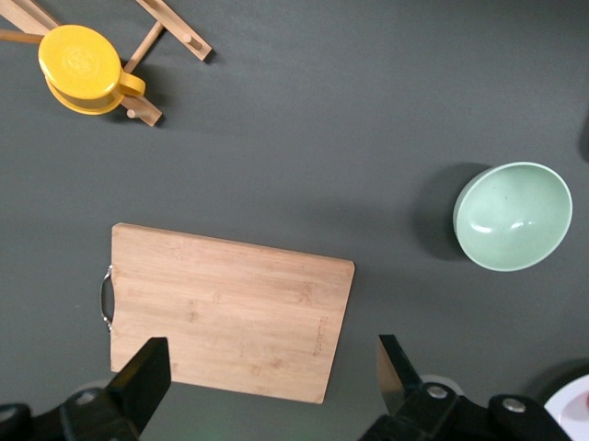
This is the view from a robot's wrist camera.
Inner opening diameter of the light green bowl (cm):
13
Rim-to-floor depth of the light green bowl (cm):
5
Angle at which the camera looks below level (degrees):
74
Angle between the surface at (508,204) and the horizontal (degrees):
12
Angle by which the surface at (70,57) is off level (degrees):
29
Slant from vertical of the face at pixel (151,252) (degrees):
89
